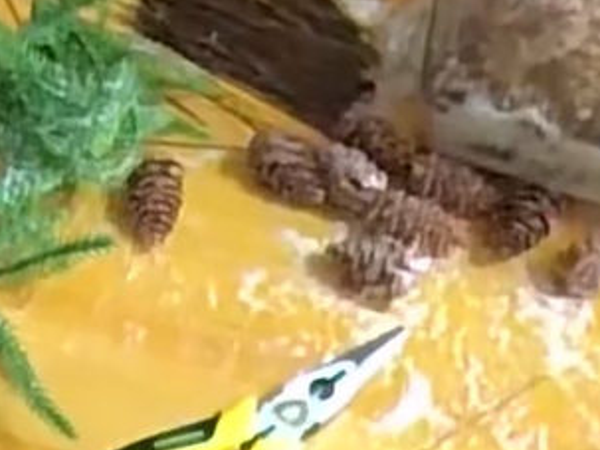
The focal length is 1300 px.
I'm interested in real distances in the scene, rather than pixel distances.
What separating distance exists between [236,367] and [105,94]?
0.109 metres

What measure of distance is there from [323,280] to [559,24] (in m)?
0.125

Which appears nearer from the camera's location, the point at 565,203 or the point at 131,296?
the point at 131,296

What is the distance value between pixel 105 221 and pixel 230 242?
5.0cm

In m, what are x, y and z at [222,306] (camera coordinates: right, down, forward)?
(-0.029, 0.030, 0.486)

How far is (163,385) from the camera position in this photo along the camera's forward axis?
0.456 meters

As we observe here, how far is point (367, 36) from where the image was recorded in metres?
0.590

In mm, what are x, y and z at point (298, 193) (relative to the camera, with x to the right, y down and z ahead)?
(-1, -12, 516)

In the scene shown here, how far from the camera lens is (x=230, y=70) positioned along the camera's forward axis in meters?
0.560

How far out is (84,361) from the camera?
45.5 centimetres

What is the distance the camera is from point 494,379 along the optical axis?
483mm

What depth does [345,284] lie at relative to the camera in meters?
0.498

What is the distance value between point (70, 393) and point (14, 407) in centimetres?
2.0

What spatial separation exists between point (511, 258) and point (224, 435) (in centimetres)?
15.0

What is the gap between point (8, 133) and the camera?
470 mm

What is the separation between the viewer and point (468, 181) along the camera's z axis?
51.7cm

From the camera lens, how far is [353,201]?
0.510 m

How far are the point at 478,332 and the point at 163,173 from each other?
5.24 inches

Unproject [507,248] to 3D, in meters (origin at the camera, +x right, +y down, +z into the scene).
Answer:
(0.081, 0.010, 0.520)
